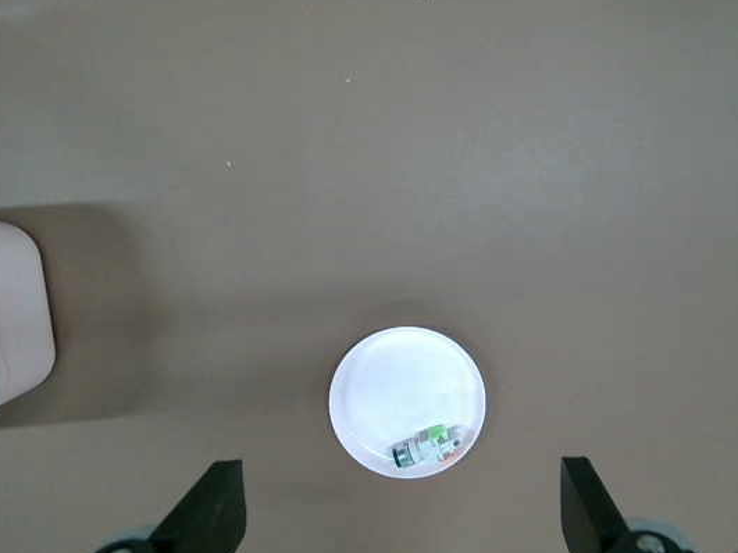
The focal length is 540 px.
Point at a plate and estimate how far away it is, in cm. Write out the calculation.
Pixel: (405, 381)
Opposite edges: (330, 402), (485, 402)
Span in the image = 485 - 330 = 155 px
True span: about 18.5 cm
Distance from the camera = focal length * true span / span in the image = 540 * 18.5 / 155 = 64.5 cm
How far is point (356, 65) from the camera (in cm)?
61.1
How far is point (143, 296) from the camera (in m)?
0.631
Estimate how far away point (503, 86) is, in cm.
61.6
